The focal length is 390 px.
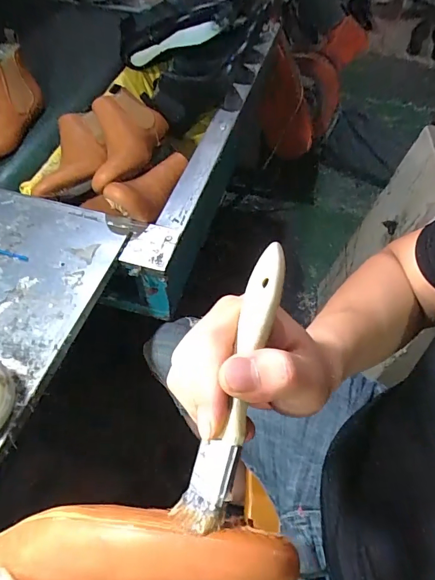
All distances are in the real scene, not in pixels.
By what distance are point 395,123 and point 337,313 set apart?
2261mm

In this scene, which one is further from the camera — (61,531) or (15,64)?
(15,64)

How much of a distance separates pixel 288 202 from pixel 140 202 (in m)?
1.253

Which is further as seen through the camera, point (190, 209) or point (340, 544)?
point (190, 209)

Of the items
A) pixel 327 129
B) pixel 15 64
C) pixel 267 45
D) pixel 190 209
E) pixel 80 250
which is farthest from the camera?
pixel 327 129

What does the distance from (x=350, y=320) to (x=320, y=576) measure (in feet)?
1.001

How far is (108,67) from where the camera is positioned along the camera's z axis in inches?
40.60

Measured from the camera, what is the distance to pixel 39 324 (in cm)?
47.2

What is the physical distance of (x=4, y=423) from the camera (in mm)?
396

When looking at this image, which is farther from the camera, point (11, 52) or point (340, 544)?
point (11, 52)

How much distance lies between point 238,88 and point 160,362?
0.627m

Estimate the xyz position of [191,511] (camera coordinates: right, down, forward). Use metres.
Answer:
(-0.013, 0.109, 0.191)

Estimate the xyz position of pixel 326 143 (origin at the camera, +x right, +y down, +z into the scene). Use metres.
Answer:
(0.530, -0.716, 1.904)

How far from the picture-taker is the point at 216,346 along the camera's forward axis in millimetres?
202

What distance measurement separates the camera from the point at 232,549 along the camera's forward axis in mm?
182

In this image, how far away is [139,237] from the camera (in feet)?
1.908

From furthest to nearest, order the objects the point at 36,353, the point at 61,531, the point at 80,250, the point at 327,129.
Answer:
1. the point at 327,129
2. the point at 80,250
3. the point at 36,353
4. the point at 61,531

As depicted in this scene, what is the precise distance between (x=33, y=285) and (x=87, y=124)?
0.375 m

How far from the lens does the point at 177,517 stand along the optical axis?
0.191 m

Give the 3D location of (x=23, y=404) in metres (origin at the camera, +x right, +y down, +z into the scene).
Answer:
(-0.205, 0.121, 0.412)

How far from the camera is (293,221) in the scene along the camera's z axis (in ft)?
5.793

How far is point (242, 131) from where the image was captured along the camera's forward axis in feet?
4.747

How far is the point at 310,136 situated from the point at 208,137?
3.687 feet
